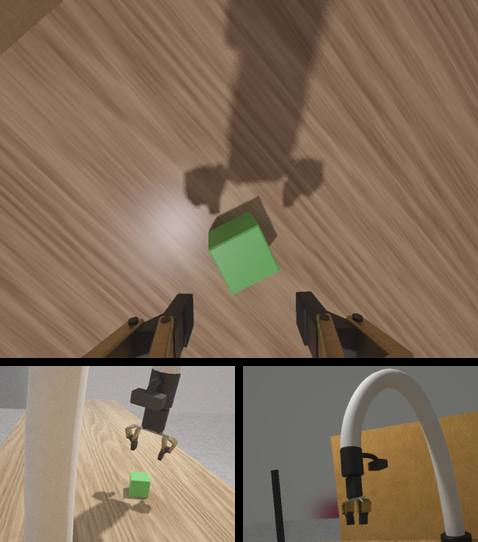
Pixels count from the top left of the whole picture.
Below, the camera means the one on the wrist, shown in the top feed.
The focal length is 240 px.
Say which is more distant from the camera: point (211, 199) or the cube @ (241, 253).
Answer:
It's point (211, 199).
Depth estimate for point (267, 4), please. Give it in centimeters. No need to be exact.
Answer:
Close to 23 cm.
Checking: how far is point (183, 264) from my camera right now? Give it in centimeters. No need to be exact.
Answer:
I'd say 25 cm.
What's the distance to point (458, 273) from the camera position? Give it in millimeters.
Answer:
293 mm.
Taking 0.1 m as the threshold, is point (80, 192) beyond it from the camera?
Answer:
yep
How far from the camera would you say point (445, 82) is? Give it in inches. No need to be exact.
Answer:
Close to 10 in.
